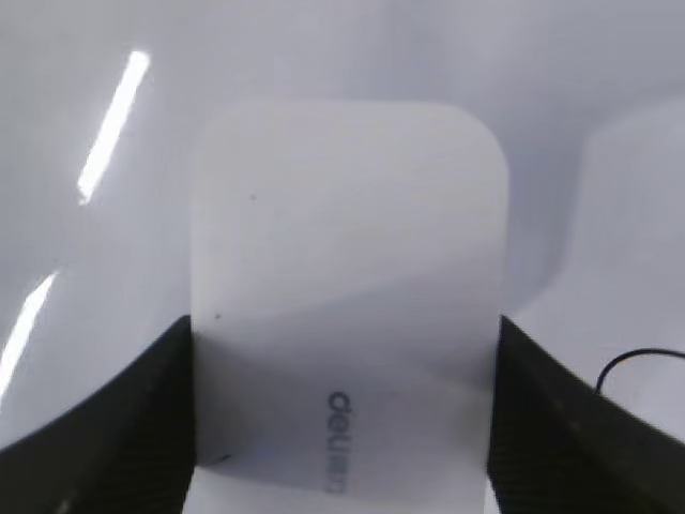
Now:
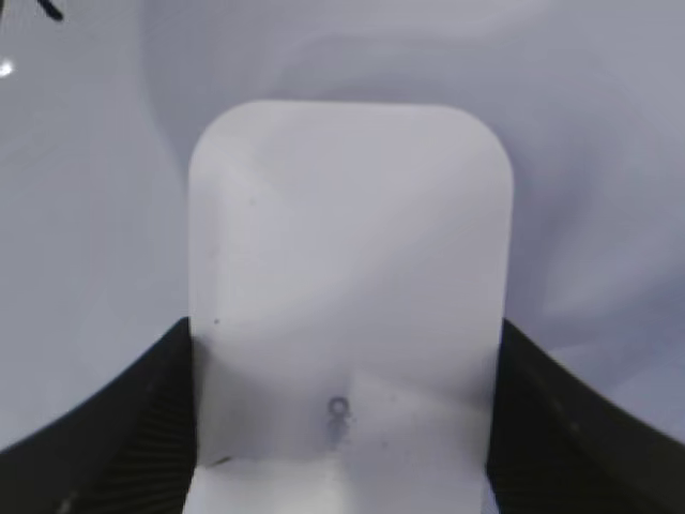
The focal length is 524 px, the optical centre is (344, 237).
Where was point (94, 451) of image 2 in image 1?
on the gripper
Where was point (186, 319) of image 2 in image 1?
on the gripper
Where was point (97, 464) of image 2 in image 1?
on the gripper
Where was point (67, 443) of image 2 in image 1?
on the gripper
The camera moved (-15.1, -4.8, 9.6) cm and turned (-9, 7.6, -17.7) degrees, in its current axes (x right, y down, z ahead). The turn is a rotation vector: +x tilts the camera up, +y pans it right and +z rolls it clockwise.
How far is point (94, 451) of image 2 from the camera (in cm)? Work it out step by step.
In image 1: it moves with the camera, so can't triangulate
Estimated depth ≈ 6.9 cm
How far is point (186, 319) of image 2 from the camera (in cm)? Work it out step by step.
In image 1: it moves with the camera, so can't triangulate
Estimated depth ≈ 11.1 cm
